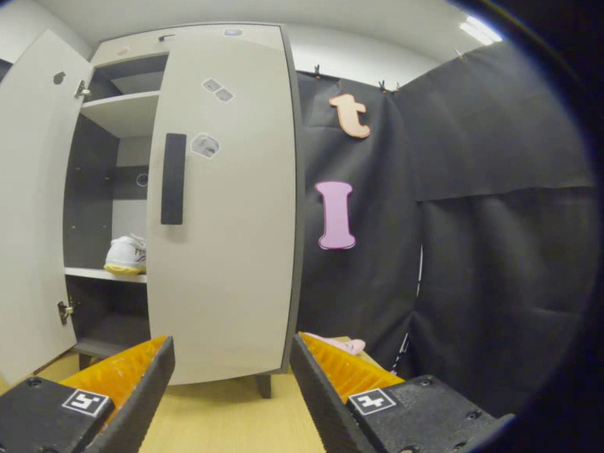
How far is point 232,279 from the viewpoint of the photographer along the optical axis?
0.39 metres

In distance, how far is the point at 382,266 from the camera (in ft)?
3.58

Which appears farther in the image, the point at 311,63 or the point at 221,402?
the point at 311,63

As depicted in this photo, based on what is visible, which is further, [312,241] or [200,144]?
[312,241]

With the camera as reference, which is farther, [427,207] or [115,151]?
[427,207]

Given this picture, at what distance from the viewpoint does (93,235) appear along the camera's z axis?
0.48 meters

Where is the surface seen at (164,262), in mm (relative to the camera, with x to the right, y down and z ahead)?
(-213, 63, 342)

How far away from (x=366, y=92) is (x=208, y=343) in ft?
4.88

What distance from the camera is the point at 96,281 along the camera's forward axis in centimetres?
46.8

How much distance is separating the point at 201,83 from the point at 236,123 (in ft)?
0.40

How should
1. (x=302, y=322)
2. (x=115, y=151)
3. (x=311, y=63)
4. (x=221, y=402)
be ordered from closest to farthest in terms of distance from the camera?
1. (x=221, y=402)
2. (x=115, y=151)
3. (x=302, y=322)
4. (x=311, y=63)

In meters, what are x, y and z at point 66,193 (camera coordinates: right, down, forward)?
(-0.501, -0.099, 0.356)

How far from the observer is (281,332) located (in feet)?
1.42

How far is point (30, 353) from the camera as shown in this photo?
0.566 ft

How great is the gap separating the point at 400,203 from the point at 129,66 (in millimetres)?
1216

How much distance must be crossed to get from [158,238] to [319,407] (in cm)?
35.4

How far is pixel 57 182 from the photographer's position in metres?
0.32

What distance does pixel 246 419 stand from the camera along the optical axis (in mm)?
364

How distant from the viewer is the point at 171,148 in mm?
325

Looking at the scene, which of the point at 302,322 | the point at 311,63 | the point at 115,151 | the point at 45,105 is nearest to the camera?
the point at 45,105

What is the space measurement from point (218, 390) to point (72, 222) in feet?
1.92

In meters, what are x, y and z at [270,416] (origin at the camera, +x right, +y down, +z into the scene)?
(-0.025, 0.457, 0.386)

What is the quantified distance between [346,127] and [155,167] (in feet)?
3.37
